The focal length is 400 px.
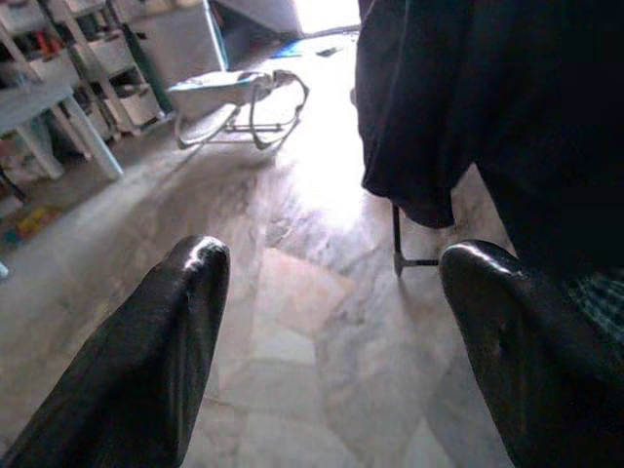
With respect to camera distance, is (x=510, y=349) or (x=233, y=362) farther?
(x=233, y=362)

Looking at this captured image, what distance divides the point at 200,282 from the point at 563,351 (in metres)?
0.062

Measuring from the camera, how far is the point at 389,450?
72.1 cm

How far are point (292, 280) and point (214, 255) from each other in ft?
3.288

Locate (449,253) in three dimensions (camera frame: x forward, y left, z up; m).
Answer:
(0.098, -0.033, -0.006)

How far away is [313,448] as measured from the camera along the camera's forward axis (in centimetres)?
74.9

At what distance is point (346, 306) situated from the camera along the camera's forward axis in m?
0.978

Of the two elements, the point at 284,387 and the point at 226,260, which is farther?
the point at 284,387

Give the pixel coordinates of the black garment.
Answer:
(467, 98)

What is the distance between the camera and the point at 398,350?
86.2cm

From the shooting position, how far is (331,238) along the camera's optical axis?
1.183 metres

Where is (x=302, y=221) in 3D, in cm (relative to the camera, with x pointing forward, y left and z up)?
(127.5, 4.4, 3.1)

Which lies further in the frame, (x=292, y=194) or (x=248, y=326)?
(x=292, y=194)

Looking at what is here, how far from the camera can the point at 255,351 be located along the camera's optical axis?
0.928 meters

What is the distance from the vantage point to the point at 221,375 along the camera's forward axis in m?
0.897

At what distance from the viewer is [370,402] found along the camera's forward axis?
31.19 inches

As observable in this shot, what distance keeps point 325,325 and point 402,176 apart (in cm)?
65.7

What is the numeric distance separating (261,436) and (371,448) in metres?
0.218
